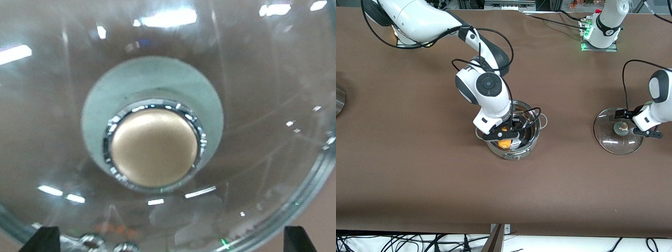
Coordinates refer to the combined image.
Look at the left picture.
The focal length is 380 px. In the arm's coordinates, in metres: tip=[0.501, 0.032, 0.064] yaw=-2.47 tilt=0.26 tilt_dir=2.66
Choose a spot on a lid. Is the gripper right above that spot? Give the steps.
Lid: pixel (28, 48)
Where the gripper would land: (166, 156)
Offset right in the image: about -0.073 m
Offset up in the image: about 0.071 m
Image right, in the arm's axes = (cos(yaw), sin(yaw)) = (cos(-2.47), sin(-2.47)) = (-0.783, -0.622)
Image up, in the arm's axes = (-sin(yaw), cos(yaw)) = (0.622, -0.783)
Move = offset right * image right + offset up * image up = -0.073 * (-0.783, -0.622) + 0.071 * (0.622, -0.783) = (0.101, -0.010) m
Goal = tip + move = (0.501, 0.032) + (0.101, -0.010) = (0.602, 0.022) m
Length of the move = sqrt(0.101^2 + (-0.010)^2) = 0.101 m
Lined up (within 0.02 m)? 0.101 >= 0.02, so no
